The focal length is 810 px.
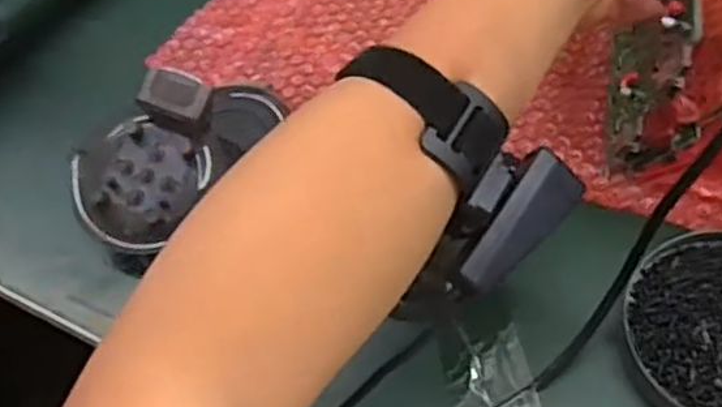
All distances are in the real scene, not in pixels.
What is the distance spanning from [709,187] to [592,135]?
7.8cm

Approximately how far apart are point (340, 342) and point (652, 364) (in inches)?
7.50

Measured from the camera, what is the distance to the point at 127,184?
1.582 ft

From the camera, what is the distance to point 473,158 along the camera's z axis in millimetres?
315

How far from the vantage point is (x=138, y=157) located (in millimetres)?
487

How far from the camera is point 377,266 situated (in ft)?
0.98

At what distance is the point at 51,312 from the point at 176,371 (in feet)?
0.84

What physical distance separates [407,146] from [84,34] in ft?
1.38

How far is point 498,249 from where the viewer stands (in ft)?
1.11

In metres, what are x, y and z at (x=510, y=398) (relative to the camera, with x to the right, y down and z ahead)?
(0.078, 0.101, 0.416)

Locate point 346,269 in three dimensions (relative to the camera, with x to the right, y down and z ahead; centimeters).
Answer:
(-0.5, 2.3, 28.7)

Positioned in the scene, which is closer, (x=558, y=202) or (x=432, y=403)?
(x=558, y=202)

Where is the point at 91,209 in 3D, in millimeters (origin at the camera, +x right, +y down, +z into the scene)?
(-153, 3, 477)

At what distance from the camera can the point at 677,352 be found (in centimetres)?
40.9

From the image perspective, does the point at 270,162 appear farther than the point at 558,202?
No

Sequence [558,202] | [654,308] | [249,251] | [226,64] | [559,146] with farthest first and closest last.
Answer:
[226,64], [559,146], [654,308], [558,202], [249,251]

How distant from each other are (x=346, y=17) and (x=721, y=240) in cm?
29.7

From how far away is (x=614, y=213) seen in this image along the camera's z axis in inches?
18.43

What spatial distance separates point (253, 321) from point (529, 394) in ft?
0.68

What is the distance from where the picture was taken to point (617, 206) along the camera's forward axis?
479 mm

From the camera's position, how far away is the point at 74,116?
64.4cm

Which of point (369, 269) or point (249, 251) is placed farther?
point (369, 269)

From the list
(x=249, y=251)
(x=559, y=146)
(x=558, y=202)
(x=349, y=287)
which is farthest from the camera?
(x=559, y=146)
